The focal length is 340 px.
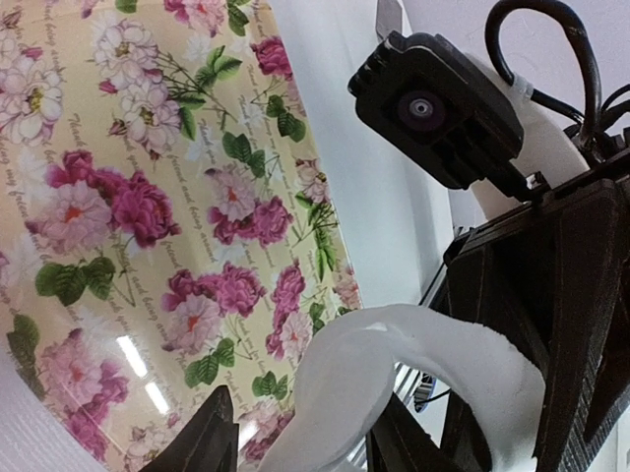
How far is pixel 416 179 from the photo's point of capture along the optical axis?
1.381 feet

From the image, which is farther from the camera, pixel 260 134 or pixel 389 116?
pixel 260 134

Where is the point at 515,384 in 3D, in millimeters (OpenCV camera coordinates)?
(53, 39, 68)

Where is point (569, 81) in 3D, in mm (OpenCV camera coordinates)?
(408, -231, 373)

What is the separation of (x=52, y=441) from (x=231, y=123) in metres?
0.193

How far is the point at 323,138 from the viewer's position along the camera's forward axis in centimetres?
26.1

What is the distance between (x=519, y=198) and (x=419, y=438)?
0.092 metres

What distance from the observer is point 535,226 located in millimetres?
94

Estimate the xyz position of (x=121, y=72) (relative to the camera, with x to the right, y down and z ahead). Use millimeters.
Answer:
(-88, -76, 132)

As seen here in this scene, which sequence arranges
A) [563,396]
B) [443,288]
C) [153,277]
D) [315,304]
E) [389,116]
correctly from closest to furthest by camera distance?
1. [563,396]
2. [389,116]
3. [153,277]
4. [315,304]
5. [443,288]

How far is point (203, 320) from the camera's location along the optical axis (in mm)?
167

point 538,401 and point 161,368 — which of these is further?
point 161,368

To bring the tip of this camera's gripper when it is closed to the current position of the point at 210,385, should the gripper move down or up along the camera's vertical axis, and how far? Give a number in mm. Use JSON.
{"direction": "down", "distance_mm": 35}

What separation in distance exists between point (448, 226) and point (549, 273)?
0.459m

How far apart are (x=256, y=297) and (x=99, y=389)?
0.105m

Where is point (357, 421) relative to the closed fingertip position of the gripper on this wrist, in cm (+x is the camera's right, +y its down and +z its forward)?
(1.2, -0.5, -2.2)

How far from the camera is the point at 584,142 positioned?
0.094m

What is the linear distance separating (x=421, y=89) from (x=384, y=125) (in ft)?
0.059

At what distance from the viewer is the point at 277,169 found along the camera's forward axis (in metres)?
0.215

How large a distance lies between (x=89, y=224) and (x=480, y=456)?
0.163m

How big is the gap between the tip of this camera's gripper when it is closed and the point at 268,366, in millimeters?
117

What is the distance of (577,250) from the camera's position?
0.229 feet

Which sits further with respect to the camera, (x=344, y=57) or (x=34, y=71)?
(x=344, y=57)

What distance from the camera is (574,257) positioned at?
0.229ft

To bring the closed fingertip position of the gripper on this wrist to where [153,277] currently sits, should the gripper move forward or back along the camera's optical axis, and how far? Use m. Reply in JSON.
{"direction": "forward", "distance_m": 0.053}

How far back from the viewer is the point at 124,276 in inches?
5.32

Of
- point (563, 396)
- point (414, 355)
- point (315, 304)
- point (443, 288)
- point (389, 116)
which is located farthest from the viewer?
point (443, 288)
